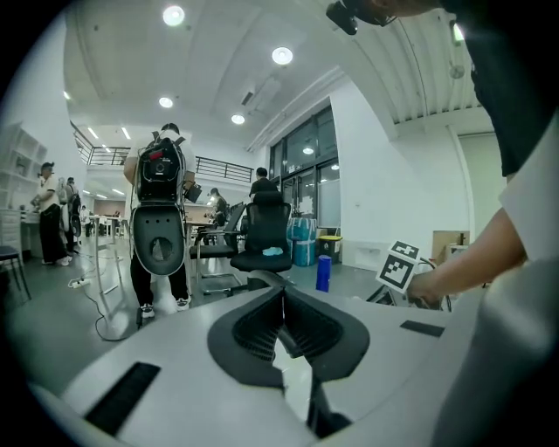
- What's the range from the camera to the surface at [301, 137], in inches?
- approx. 155.6 in
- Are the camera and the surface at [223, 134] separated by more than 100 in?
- yes
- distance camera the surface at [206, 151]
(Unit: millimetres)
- approx. 4482 mm
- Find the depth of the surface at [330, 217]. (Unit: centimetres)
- approx. 309.9 cm
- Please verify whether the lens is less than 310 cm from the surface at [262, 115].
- no
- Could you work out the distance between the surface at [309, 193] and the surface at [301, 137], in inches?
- approx. 81.1 in
